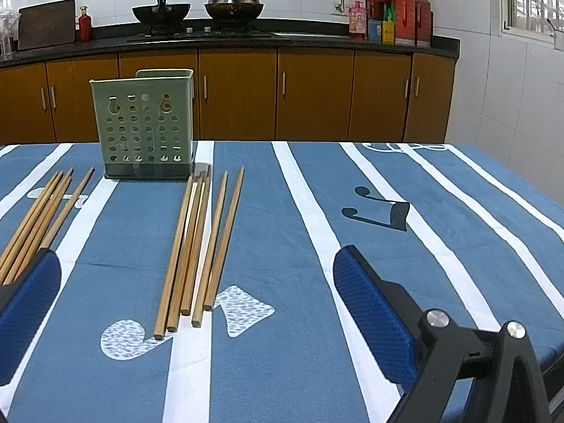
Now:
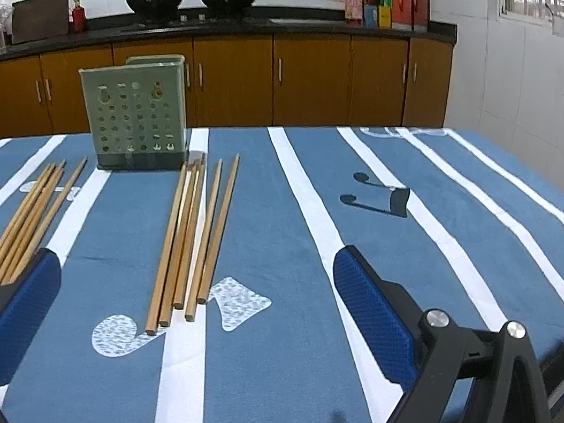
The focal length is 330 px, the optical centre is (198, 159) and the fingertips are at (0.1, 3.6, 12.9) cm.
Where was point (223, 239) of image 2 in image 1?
[228, 248]
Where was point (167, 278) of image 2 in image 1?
[174, 285]
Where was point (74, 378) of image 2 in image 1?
[79, 379]
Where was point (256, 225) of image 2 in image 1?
[258, 231]
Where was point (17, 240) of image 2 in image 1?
[26, 245]
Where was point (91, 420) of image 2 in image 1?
[95, 420]
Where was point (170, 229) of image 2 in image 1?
[177, 238]
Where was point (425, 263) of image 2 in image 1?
[423, 272]
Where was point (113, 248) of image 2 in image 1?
[120, 254]
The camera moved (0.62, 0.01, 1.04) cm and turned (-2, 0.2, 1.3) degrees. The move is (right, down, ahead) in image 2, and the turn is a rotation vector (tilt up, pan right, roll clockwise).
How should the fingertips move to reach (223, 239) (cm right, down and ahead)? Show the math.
In image 1: (228, 248)
Lens distortion: small
With the camera's turn undone = (228, 248) rotated by (2, -0.2, -1.3) degrees = (228, 235)
Disparity in x = 228 - 223 = 5 px, too small to triangulate
Estimated depth ≈ 30.9 cm
Right of the camera = (x - centre x) * depth / focal length = (223 - 198) * 30.9 / 330 = 2.3 cm
Down from the camera = (y - centre y) * depth / focal length = (239 - 159) * 30.9 / 330 = 7.5 cm
Offset = (right, down, depth) - fingertips = (2.3, 7.5, 30.9) - (0.1, 3.6, 12.9) = (2.2, 3.9, 18.0) cm
Is that point where the fingertips would close? no
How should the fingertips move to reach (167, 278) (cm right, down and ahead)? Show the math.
In image 1: (174, 285)
Lens distortion: small
With the camera's turn undone = (174, 285) rotated by (2, -0.2, -1.3) degrees = (176, 273)
Disparity in x = 176 - 167 = 9 px, too small to triangulate
Estimated depth ≈ 25.9 cm
Right of the camera ≈ -2.6 cm
Down from the camera ≈ 9.8 cm
Offset = (right, down, depth) - fingertips = (-2.6, 9.8, 25.9) - (0.1, 3.6, 12.9) = (-2.7, 6.2, 13.0) cm
Is that point where the fingertips would close? no
